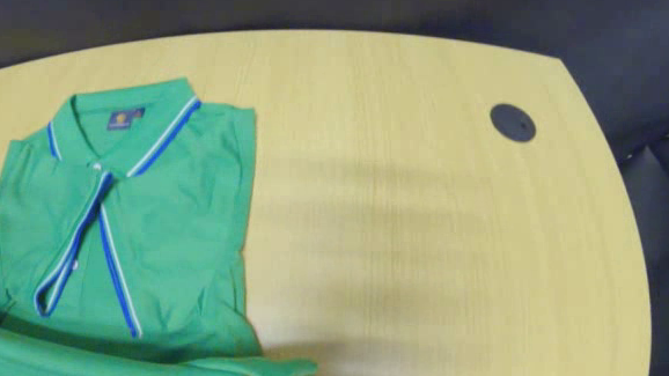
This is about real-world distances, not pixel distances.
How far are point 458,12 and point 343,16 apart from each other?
0.145m

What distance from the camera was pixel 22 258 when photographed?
0.791 ft

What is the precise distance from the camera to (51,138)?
0.315 m

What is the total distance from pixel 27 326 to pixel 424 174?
383 millimetres

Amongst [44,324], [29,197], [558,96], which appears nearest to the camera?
[44,324]

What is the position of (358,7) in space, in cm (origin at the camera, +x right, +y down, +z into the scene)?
(3.7, -24.6, 39.9)

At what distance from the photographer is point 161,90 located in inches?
14.04

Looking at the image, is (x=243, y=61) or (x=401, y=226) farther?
(x=243, y=61)

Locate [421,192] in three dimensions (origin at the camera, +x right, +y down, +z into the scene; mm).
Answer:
(76, 4, 316)

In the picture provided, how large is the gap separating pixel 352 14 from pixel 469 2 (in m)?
0.147

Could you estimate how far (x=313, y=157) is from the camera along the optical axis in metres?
0.328

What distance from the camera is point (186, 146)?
0.324 metres

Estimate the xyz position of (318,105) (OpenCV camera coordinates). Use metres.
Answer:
(-0.014, -0.093, 0.363)

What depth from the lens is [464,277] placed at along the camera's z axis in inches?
10.90

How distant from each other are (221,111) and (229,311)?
218 mm

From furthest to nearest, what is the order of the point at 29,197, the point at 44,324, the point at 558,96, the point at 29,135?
the point at 558,96, the point at 29,135, the point at 29,197, the point at 44,324

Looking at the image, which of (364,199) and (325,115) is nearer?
(364,199)

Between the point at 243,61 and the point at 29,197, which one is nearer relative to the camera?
the point at 29,197

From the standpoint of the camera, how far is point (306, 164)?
0.323 meters

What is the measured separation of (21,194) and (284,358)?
31.6cm

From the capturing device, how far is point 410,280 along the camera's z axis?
0.274m

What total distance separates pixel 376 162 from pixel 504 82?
0.224 meters

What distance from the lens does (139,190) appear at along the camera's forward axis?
29.4 centimetres
